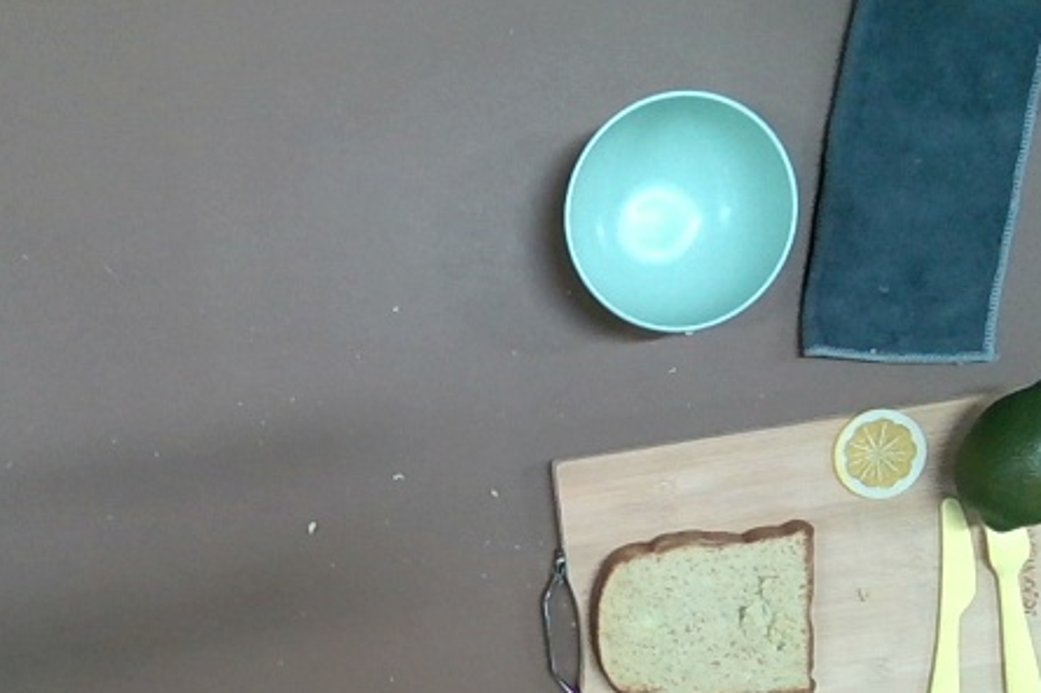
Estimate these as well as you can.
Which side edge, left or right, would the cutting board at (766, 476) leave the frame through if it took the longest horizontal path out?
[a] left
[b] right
[a] left
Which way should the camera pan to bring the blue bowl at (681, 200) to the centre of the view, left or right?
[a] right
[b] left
[a] right
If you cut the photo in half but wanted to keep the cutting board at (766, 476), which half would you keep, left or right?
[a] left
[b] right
[b] right
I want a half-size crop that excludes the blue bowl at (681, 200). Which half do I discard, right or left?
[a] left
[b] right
[b] right
